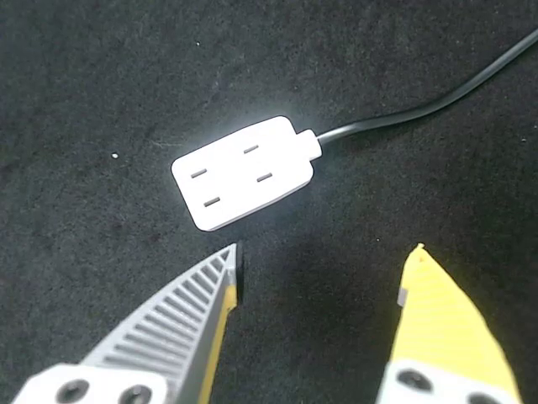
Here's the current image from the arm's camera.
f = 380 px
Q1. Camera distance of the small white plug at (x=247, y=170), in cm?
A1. 14.3cm

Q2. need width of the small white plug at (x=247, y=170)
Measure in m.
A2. 0.030m

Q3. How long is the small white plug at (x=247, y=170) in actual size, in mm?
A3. 56mm

